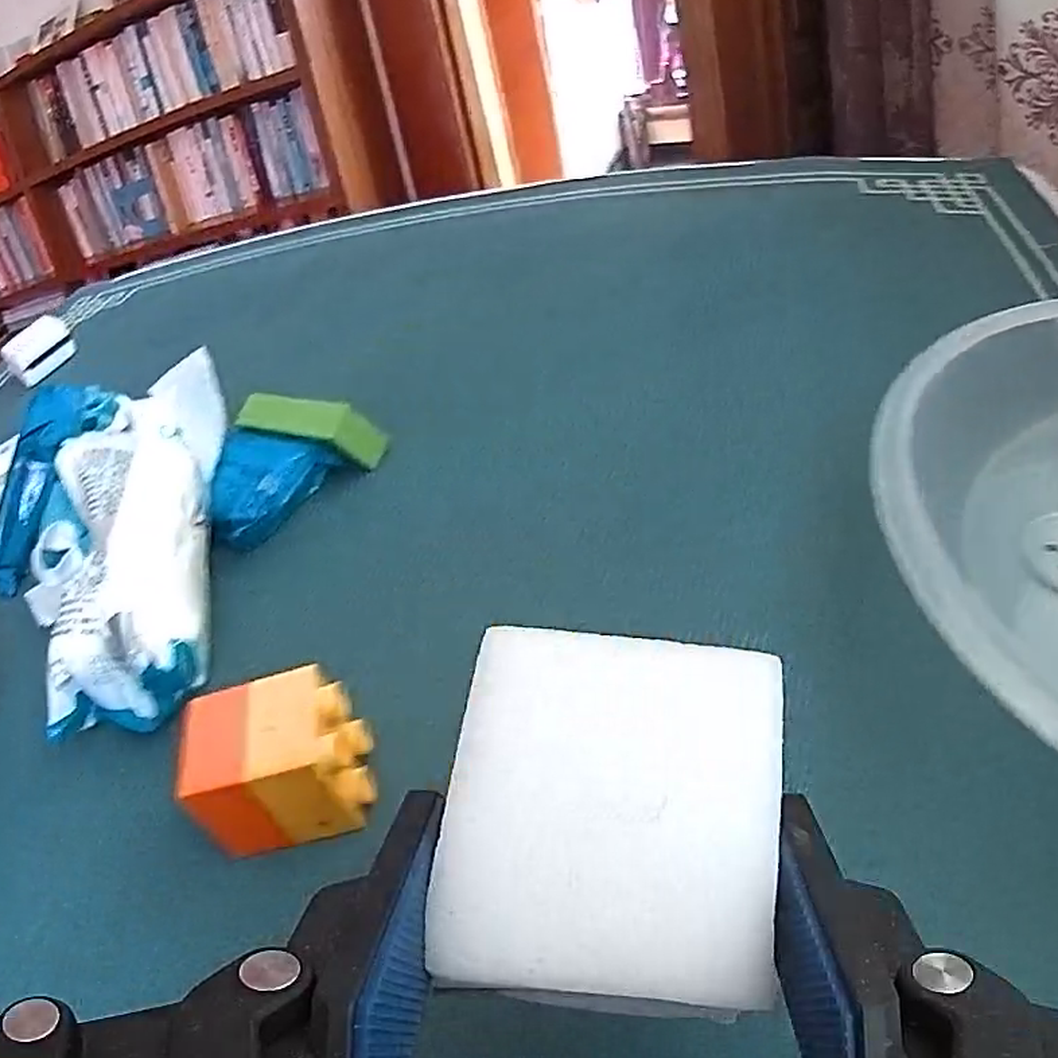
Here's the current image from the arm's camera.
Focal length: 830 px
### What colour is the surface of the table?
Dark green, or teal

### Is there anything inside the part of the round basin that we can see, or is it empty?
The visible part of the basin looks empty.

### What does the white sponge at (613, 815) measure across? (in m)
about 0.044 m

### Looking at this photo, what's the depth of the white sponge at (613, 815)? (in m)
about 0.103 m

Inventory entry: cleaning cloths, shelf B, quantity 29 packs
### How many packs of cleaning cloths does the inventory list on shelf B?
29 packs

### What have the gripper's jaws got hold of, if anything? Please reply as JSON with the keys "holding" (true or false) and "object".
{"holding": true, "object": "white sponge-like block"}

